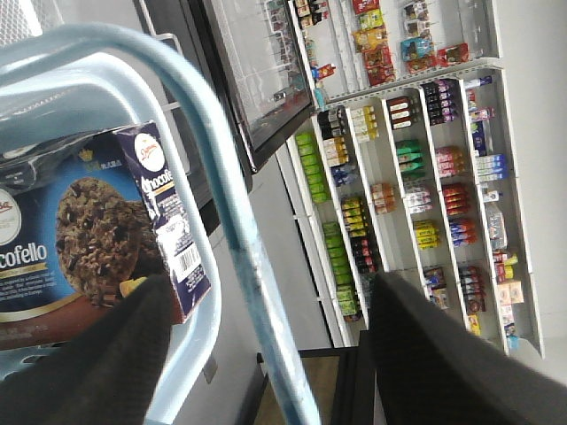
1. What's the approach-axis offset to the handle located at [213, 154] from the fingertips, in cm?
1.7 centimeters
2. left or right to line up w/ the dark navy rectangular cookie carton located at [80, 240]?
left
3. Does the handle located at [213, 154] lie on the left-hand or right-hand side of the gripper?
left
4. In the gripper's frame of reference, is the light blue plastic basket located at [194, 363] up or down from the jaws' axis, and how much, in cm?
down: 13.1 centimeters
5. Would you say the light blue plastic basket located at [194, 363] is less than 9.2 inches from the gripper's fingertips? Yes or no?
yes
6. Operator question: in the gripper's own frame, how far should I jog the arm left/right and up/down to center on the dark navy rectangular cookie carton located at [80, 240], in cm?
left: 11.4 centimeters, down: 5.1 centimeters
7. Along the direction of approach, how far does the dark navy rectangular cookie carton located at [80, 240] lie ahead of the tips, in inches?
5.4 inches
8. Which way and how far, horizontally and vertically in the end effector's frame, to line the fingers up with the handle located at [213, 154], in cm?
left: 1.7 centimeters, up: 3.7 centimeters
